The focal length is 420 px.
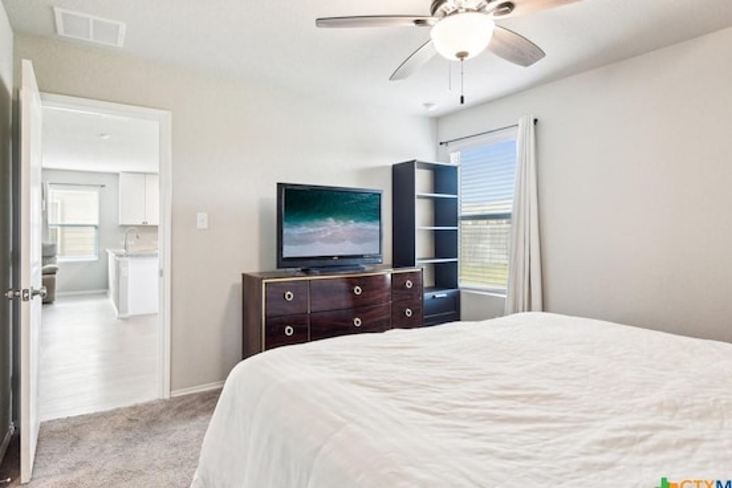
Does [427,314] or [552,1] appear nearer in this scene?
[552,1]

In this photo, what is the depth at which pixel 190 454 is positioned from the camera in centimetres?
228

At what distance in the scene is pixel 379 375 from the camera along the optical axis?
4.83ft

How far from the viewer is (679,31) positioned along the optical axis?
2.65 metres

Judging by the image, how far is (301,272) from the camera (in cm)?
339

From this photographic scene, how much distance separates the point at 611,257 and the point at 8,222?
406 centimetres

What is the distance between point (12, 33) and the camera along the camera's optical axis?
97.0 inches

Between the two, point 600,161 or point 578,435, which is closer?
point 578,435

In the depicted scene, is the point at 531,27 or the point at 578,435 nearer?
the point at 578,435

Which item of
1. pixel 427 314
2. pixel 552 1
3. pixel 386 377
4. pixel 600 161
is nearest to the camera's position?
pixel 386 377

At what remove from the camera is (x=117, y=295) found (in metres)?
6.26

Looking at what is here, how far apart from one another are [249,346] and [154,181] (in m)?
6.27

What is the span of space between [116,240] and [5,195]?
696 centimetres

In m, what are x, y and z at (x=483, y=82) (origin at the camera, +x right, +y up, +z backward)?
(0.99, 1.36, -3.54)

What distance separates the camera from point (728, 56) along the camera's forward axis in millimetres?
2637

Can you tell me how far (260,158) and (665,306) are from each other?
3.19 meters

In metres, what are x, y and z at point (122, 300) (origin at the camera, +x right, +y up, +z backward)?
(-3.60, -0.83, -6.00)

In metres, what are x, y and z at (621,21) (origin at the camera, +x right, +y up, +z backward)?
(1.51, 1.32, -2.52)

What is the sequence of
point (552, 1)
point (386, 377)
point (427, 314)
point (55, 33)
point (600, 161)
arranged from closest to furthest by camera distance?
point (386, 377) → point (552, 1) → point (55, 33) → point (600, 161) → point (427, 314)

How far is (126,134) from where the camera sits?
505 centimetres

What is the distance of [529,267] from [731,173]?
4.76ft

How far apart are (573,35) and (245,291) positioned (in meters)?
2.91

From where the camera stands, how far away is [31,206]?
6.59ft
